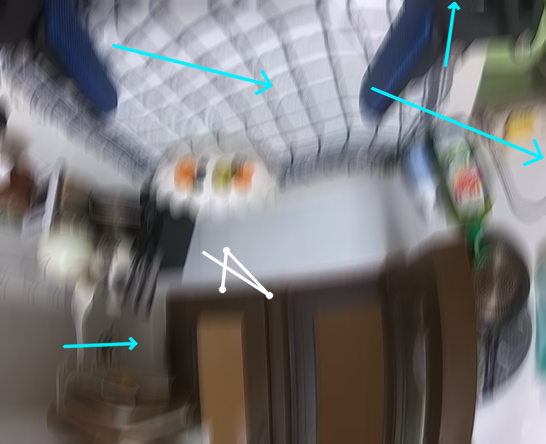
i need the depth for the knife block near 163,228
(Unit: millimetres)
674
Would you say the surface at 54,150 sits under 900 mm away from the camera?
Yes
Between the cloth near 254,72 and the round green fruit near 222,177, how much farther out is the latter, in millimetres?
241
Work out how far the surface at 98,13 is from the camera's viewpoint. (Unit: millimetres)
253
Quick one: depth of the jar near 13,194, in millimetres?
487
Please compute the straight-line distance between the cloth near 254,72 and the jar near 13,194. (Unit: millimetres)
606
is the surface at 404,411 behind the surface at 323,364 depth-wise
No
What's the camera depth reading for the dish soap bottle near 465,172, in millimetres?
507
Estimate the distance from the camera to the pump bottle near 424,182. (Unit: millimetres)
581
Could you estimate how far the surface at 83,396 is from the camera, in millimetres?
508
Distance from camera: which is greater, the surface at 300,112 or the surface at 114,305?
surface at 114,305
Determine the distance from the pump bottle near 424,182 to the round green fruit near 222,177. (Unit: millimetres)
447
